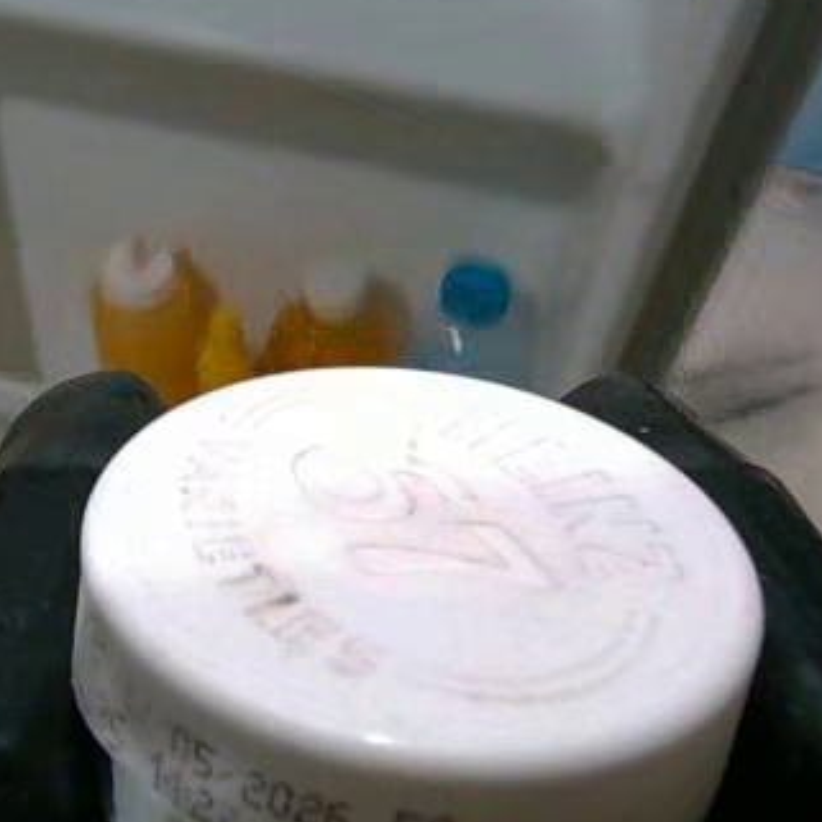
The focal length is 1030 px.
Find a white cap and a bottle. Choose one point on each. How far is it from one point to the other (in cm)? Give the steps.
White cap: at (418, 638), depth ≈ 5.6 cm
Bottle: at (152, 300), depth ≈ 47.9 cm
Offset in the image plane ≈ 7.7 cm
Depth offset = 47.9 - 5.6 = 42.3 cm
Distance = √(offset in the image plane² + depth offset²) = √(7.7² + 42.3²) = 43.0 cm
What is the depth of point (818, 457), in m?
1.052
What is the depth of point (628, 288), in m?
0.372
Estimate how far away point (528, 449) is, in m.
0.071
